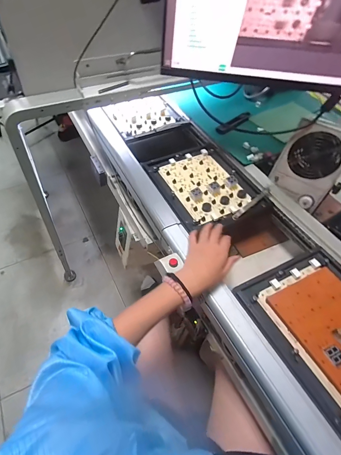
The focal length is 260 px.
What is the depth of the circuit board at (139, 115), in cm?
87.8
